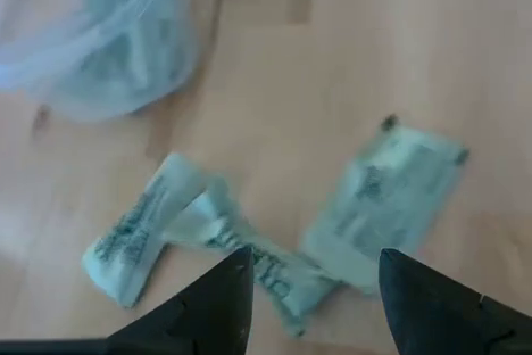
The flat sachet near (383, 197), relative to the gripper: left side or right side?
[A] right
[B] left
[A] right
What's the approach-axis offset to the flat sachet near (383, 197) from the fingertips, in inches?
1.0in
